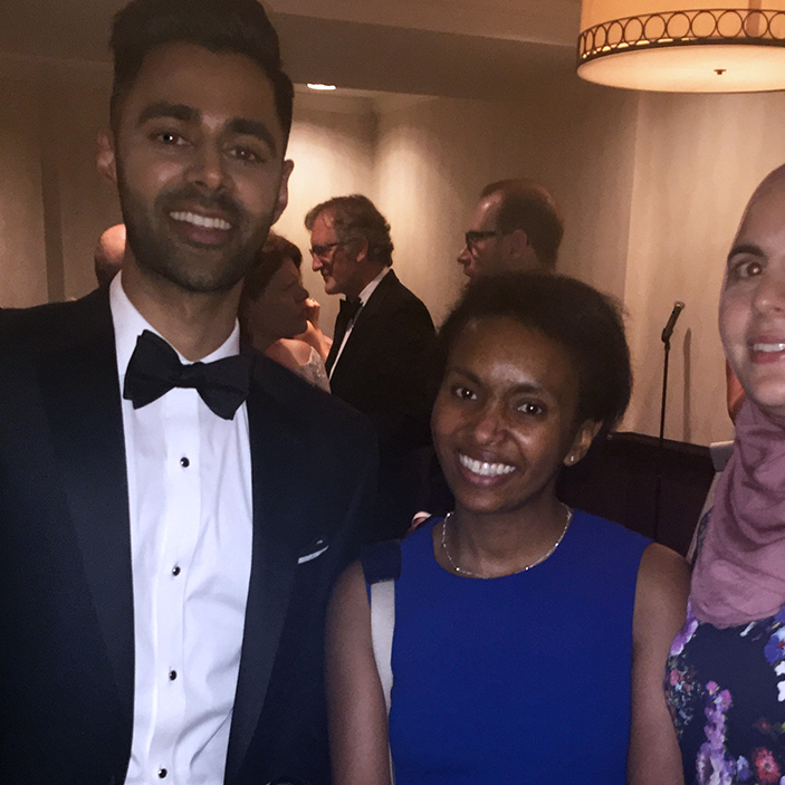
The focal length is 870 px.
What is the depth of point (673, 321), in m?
5.301
